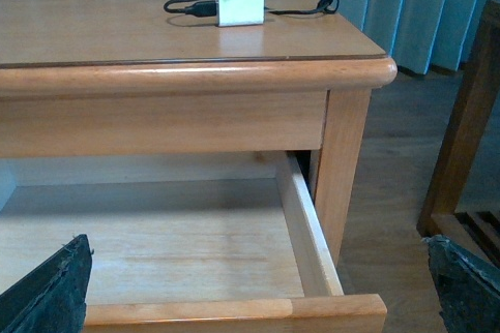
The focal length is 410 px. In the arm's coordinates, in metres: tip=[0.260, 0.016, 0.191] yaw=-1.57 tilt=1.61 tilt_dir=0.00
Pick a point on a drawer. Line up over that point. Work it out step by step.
Drawer: pixel (301, 222)
Where the gripper would land: below the image
Gap right in the image ≈ 0.062 m
Gap up in the image ≈ 0.225 m
Image right, in the arm's axes = (cos(yaw), sin(yaw)) = (cos(-1.57), sin(-1.57)) = (0.001, -1.000)
Image up, in the arm's axes = (-sin(yaw), cos(yaw)) = (1.000, 0.001)
Move = gap right × image right + gap up × image up = 0.062 × (0.001, -1.000) + 0.225 × (1.000, 0.001) = (0.225, -0.062) m
New position = tip + move = (0.260, 0.016) + (0.225, -0.062) = (0.485, -0.046) m
Length of the move = √(0.225² + (-0.062)²) = 0.233 m
Lined up before moving (within 0.02 m)? 0.233 ≥ 0.02, so no
